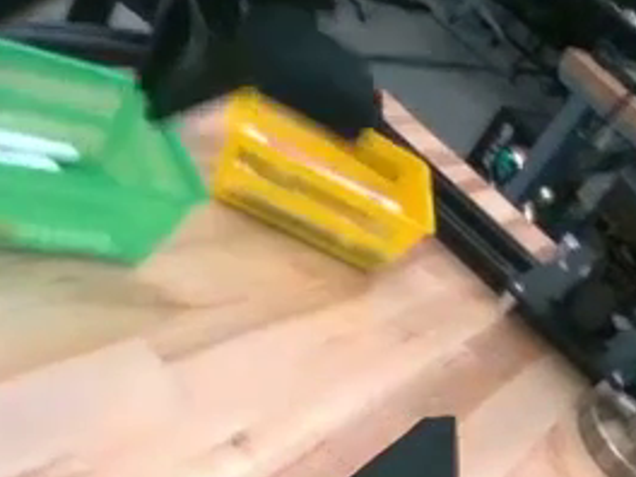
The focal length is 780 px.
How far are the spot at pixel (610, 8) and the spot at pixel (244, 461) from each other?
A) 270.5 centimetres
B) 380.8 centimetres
B)
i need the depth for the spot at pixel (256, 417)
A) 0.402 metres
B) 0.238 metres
A)
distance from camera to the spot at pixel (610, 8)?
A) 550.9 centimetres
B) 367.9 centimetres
B)
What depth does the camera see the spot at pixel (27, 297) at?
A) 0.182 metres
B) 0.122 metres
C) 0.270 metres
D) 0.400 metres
D)
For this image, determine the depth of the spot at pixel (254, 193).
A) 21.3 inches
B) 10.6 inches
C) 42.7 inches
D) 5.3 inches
A)
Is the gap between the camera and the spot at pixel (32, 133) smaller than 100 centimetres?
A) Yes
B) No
A)
